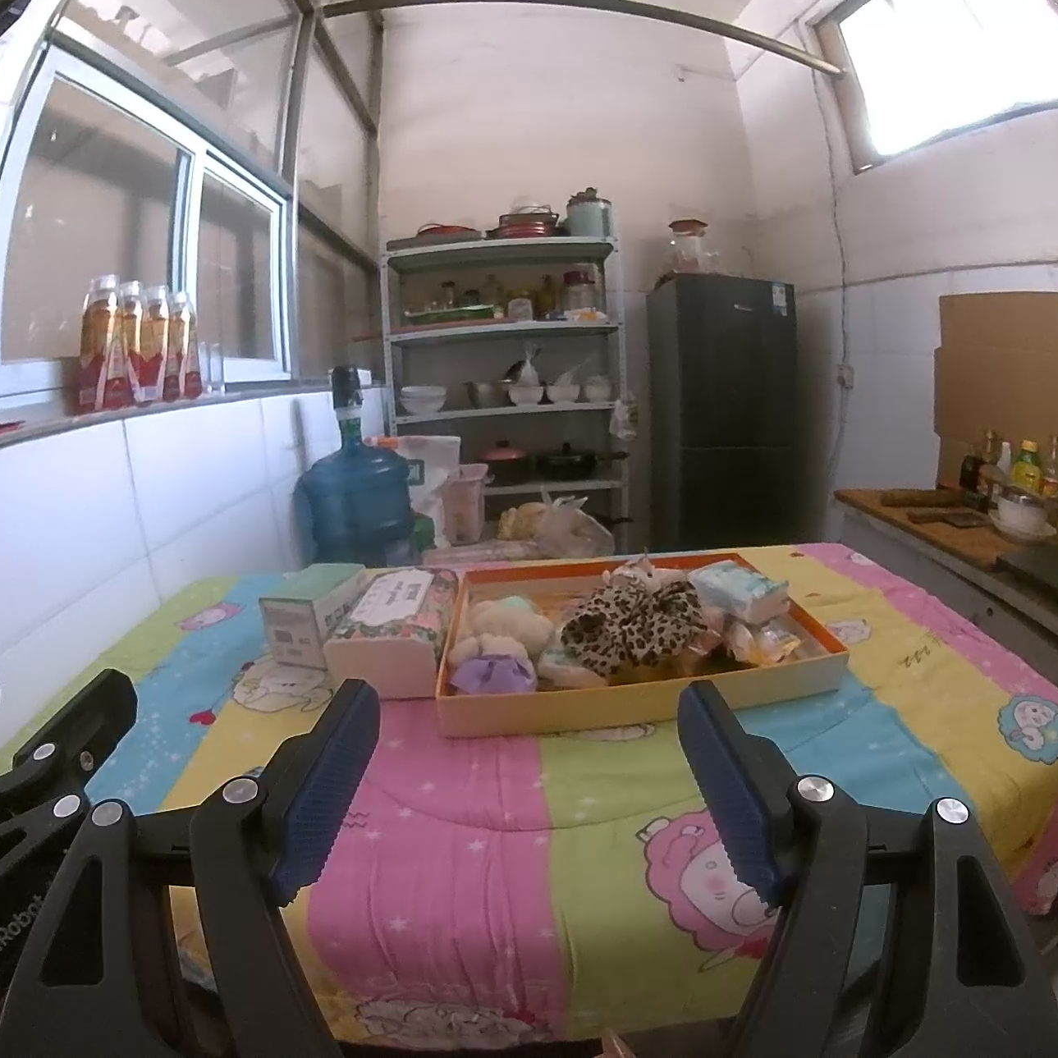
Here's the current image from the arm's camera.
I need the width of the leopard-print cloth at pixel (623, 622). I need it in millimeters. 95
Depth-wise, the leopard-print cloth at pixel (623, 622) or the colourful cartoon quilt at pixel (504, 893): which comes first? colourful cartoon quilt
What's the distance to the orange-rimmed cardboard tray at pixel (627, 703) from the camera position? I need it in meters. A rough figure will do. 0.31
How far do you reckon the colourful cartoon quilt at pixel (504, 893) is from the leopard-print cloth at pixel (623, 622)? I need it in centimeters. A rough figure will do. 22
